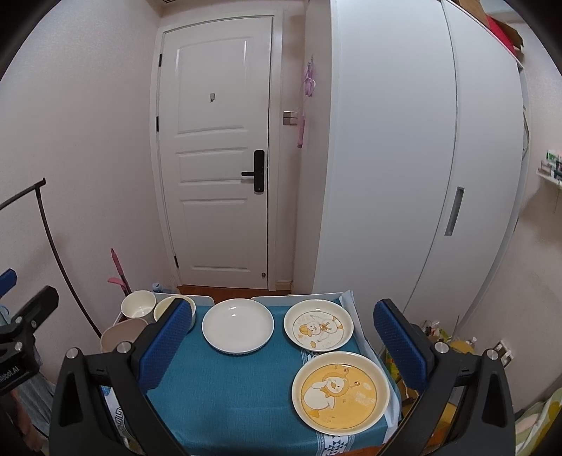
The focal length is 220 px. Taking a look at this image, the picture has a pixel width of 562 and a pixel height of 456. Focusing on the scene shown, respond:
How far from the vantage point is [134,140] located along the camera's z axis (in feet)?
3.26

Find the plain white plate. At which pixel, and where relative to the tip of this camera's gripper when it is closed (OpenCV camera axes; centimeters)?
(238,325), offset (-10.5, 19.1, 39.2)

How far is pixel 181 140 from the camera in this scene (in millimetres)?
1239

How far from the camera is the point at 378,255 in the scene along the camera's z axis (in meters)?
0.79

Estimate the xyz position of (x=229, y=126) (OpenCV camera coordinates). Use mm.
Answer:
(-313, -721, 1236)

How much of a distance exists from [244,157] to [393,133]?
0.98m

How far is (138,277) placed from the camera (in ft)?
3.78

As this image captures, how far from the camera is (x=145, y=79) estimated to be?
2.989 ft

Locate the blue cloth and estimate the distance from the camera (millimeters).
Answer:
(225, 396), 340 millimeters

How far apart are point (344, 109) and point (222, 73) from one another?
1.01m

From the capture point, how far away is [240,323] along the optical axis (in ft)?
1.73

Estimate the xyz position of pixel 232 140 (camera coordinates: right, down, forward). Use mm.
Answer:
(-297, -632, 1280)

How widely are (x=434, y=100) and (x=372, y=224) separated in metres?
0.54

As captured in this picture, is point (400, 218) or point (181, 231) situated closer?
point (400, 218)

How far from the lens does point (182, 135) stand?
1.23m

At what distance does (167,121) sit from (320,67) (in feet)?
3.48

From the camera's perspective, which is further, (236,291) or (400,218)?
(236,291)

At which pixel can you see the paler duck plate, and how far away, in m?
(318,324), 0.533 m

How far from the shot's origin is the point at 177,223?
1491mm

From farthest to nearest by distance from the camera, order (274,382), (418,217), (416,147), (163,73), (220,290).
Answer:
(220,290), (163,73), (418,217), (416,147), (274,382)

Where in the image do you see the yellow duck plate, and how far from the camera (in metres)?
(340, 391), 0.354 metres
